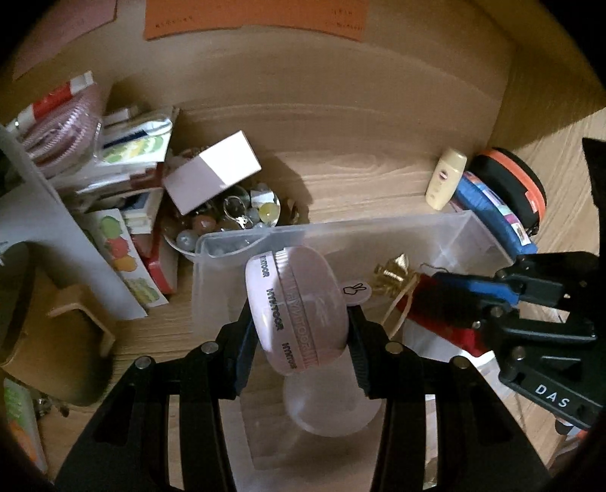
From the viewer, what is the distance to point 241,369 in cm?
7.4

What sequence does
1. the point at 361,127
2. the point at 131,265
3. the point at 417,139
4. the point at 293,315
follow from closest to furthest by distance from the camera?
1. the point at 293,315
2. the point at 131,265
3. the point at 361,127
4. the point at 417,139

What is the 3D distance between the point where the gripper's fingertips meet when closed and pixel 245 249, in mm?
61

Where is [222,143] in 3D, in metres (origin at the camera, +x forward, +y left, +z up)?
(0.148, 0.057, 0.072)

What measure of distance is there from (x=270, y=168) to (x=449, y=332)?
0.747 ft

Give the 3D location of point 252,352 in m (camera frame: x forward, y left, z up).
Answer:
(0.088, 0.021, -0.045)

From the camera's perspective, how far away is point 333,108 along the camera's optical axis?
0.217m

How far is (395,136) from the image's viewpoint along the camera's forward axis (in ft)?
0.866

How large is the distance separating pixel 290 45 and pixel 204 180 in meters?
0.149

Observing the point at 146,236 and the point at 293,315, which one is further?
the point at 146,236

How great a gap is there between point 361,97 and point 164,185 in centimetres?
21.6

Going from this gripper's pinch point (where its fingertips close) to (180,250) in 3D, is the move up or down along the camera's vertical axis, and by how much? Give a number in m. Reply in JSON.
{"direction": "up", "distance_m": 0.030}

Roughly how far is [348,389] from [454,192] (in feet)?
1.086

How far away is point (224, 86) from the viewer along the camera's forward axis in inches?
6.63

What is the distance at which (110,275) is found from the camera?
0.407ft

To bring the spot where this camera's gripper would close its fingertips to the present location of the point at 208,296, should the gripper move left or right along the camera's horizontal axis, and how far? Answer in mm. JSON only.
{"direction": "left", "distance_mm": 57}

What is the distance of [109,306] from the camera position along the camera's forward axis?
14.2 centimetres

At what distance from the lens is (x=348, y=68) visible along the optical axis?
18.6cm

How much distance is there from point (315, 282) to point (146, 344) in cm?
16.9

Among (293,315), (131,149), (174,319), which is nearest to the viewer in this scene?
(293,315)

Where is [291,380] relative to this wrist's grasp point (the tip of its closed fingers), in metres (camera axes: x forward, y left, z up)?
(0.005, 0.008, -0.055)

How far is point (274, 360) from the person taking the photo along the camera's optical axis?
8.3cm

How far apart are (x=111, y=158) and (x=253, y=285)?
11.6cm

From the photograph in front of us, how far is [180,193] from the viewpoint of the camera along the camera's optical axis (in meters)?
0.156

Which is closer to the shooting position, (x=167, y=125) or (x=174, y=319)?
(x=167, y=125)

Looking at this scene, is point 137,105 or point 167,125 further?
point 137,105

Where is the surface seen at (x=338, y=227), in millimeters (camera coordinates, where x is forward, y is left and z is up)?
(165, -25, 12)
